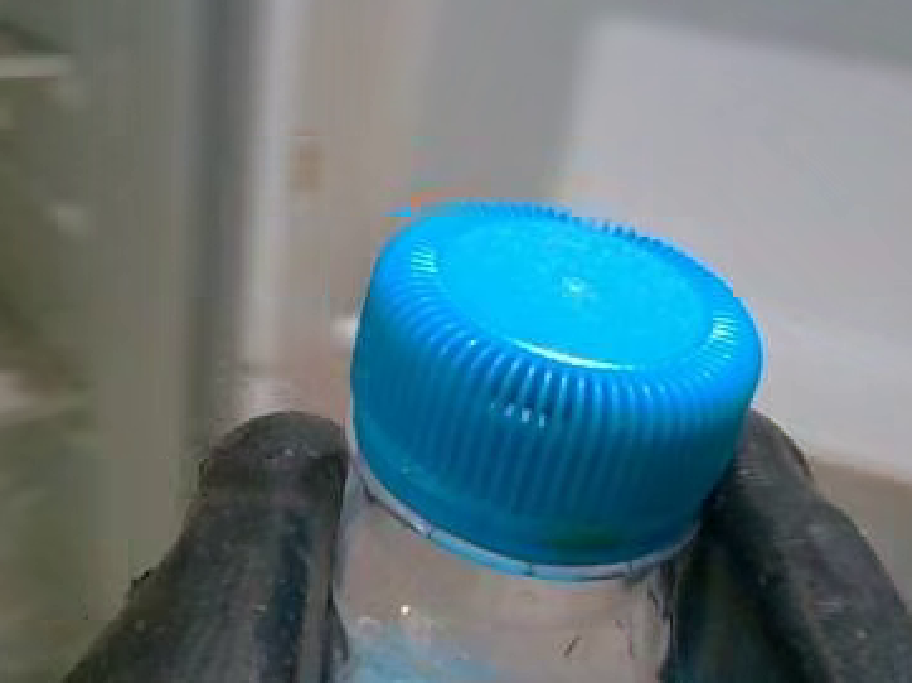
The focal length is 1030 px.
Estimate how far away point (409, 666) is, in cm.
8.6
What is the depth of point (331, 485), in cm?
8.0
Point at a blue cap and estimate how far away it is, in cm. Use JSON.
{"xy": [550, 371], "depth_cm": 6.9}
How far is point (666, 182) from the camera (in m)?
0.34
